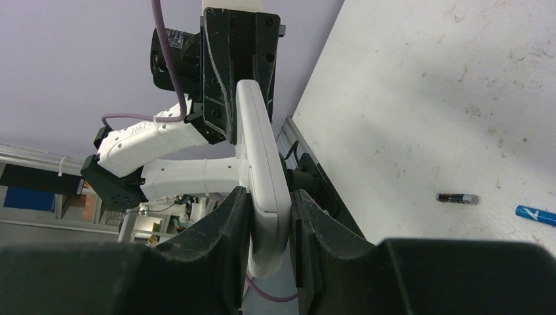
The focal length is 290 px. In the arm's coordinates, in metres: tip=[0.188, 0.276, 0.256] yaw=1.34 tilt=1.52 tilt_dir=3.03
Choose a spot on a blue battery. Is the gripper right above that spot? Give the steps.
Blue battery: pixel (532, 213)
Where the gripper would land: (540, 246)
Error right in the image ≈ 0.010 m (measured in the arm's xy plane; from this camera angle, the point appears left of the landing spot)
Error up in the image ≈ 0.025 m
Image right, in the arm's axes = (cos(yaw), sin(yaw)) = (cos(1.34), sin(1.34)) = (0.229, 0.973)
Image up, in the arm's axes = (-sin(yaw), cos(yaw)) = (-0.973, 0.229)
Move = error right × image right + error up × image up = 0.010 × (0.229, 0.973) + 0.025 × (-0.973, 0.229) = (-0.022, 0.015) m
New position = tip + move = (0.188, 0.276) + (-0.022, 0.015) = (0.166, 0.291) m
Distance to move = √((-0.022)² + 0.015²) = 0.027 m
Lined up (within 0.02 m)? 0.027 ≥ 0.02, so no
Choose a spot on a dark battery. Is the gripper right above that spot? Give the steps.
Dark battery: pixel (458, 198)
Where the gripper would land: (540, 246)
Error right in the image ≈ -0.045 m
Error up in the image ≈ 0.062 m
Image right, in the arm's axes = (cos(yaw), sin(yaw)) = (cos(1.34), sin(1.34)) = (0.229, 0.973)
Image up, in the arm's axes = (-sin(yaw), cos(yaw)) = (-0.973, 0.229)
Move = error right × image right + error up × image up = -0.045 × (0.229, 0.973) + 0.062 × (-0.973, 0.229) = (-0.071, -0.030) m
New position = tip + move = (0.188, 0.276) + (-0.071, -0.030) = (0.117, 0.246) m
Distance to move = √((-0.071)² + (-0.030)²) = 0.077 m
Lined up (within 0.02 m)? 0.077 ≥ 0.02, so no
